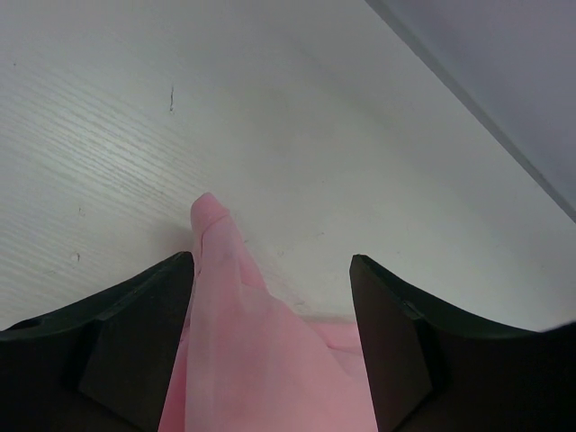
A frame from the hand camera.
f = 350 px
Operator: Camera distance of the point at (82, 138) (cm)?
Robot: 20.7 centimeters
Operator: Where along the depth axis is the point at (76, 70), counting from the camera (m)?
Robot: 0.208 meters
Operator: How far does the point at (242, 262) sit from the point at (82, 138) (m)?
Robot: 0.128 meters
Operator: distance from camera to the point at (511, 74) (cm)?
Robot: 35.9 centimeters
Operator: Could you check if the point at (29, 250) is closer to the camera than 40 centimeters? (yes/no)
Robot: yes
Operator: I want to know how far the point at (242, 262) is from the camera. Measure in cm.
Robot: 25.2 centimeters
